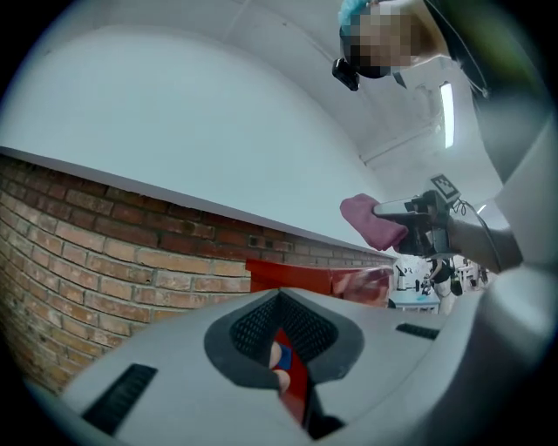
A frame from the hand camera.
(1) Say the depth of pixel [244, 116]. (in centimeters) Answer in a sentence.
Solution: Measured from the camera, pixel [244, 116] is 46.3 centimeters away.
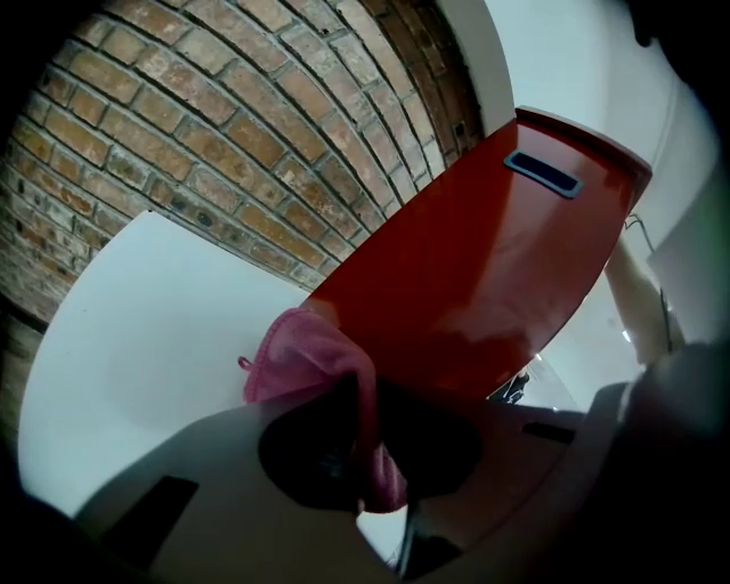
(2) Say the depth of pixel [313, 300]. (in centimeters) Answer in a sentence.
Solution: Measured from the camera, pixel [313, 300] is 21.0 centimeters away.
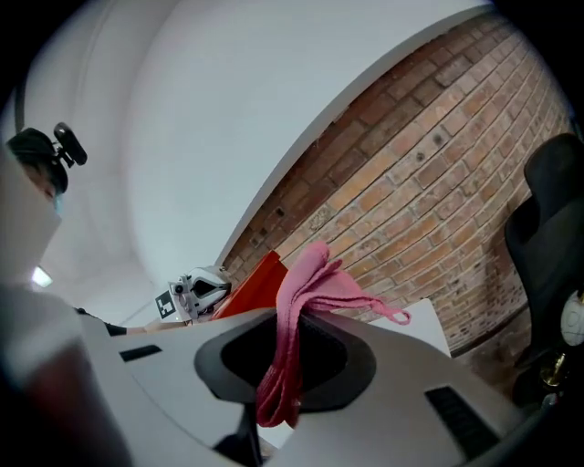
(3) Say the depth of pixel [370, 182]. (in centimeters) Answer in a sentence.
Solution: Measured from the camera, pixel [370, 182] is 35.0 centimeters away.
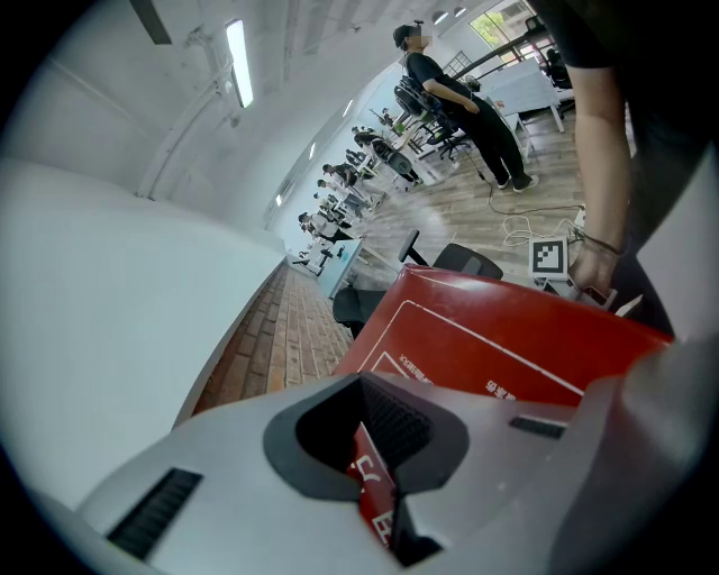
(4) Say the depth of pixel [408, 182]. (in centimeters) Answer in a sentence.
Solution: Measured from the camera, pixel [408, 182] is 308.2 centimeters away.
